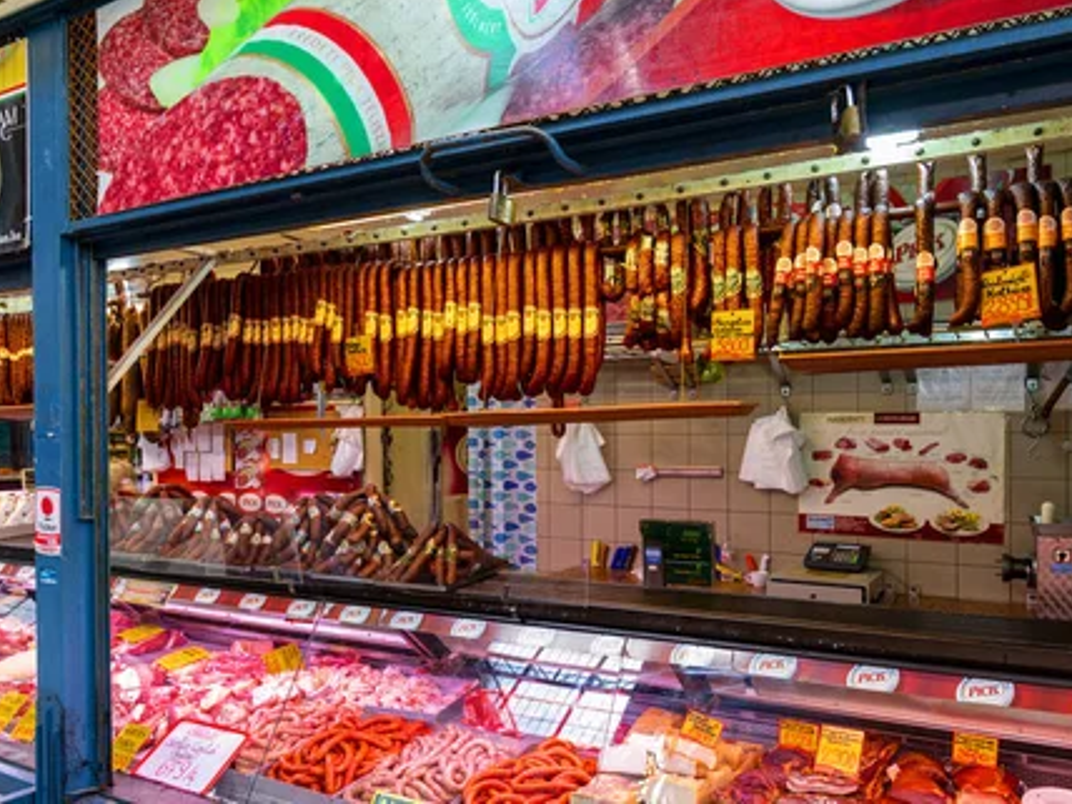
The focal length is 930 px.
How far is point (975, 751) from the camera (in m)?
2.352
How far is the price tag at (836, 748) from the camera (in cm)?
248.0
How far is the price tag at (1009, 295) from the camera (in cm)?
226.2
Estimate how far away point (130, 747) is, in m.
2.945
